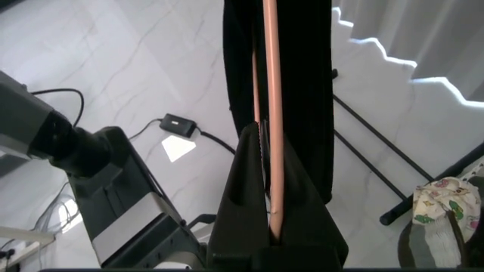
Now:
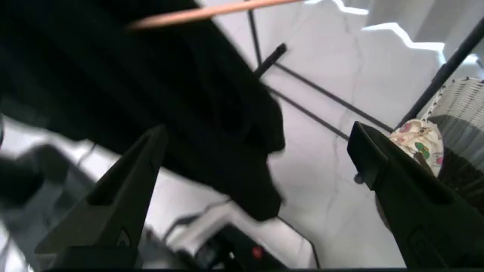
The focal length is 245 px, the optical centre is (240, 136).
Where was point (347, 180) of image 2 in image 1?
[373, 219]
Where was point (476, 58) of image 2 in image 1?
out of view
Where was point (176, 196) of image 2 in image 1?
[201, 193]
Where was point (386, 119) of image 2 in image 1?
[427, 167]
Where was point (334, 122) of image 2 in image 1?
[371, 157]
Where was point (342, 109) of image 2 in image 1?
[381, 146]
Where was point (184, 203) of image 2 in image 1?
[209, 202]
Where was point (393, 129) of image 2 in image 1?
[432, 179]
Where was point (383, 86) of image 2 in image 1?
[431, 131]
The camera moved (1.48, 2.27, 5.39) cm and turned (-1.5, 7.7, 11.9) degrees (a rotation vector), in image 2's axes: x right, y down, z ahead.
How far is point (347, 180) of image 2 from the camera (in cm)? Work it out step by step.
Match in image 1: (373, 219)
Lens distortion: small
Without the rotation = (373, 219) rotated by (1.5, -7.7, -11.9) degrees = (345, 183)
Shift in y = 183 - 180 = 3 px, too small to triangulate
Estimated depth ≈ 103.7 cm
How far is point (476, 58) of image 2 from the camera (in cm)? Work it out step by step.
Match in image 1: out of view, so can't triangulate
Estimated depth ≈ 109.9 cm
